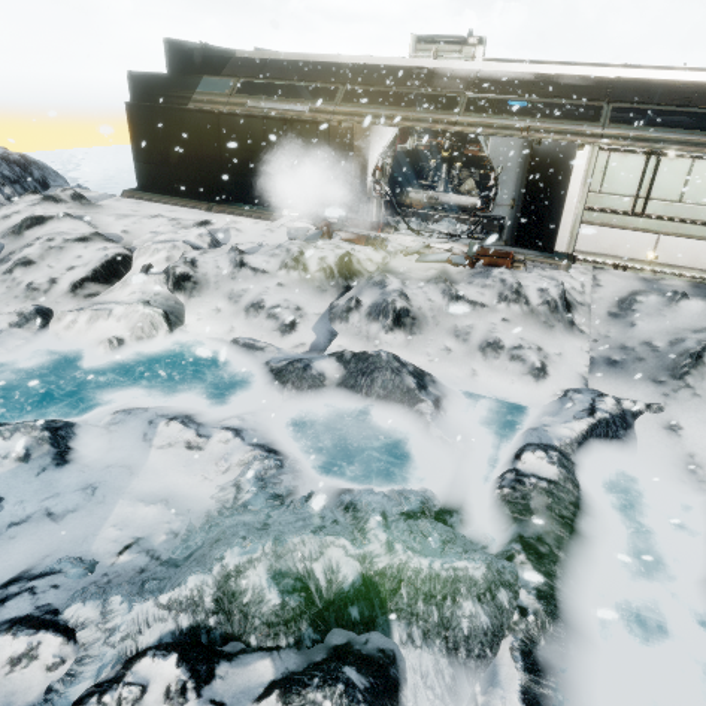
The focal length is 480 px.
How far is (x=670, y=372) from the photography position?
8.21 meters

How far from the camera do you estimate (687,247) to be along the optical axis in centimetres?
1090

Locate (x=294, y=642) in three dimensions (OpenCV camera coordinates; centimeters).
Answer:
(-50, 253, 439)

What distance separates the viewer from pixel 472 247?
12126 millimetres

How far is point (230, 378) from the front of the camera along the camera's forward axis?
8897 mm

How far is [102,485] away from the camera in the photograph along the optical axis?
20.2ft

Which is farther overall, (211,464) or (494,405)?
(494,405)

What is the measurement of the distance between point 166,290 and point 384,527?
7.59 meters

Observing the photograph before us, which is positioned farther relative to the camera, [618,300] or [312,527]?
[618,300]

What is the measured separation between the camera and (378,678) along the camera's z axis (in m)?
4.11

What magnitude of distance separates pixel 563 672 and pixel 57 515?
555cm

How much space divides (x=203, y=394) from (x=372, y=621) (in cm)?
496

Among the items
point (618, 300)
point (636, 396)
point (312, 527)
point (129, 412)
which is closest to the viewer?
point (312, 527)

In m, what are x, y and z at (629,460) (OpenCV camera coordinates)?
(4.17, 1.60, 7.08)

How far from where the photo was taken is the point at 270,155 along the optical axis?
14.2 metres

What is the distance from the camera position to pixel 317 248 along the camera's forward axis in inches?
451

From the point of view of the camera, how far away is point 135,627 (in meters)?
4.36

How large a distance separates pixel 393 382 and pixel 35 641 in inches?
211

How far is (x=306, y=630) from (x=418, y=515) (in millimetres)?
1766

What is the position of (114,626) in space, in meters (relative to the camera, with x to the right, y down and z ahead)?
(-2.04, 2.33, 4.37)

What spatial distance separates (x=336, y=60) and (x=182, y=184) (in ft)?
21.4

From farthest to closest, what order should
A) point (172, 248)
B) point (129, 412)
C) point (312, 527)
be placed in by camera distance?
1. point (172, 248)
2. point (129, 412)
3. point (312, 527)

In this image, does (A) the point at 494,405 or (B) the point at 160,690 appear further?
(A) the point at 494,405
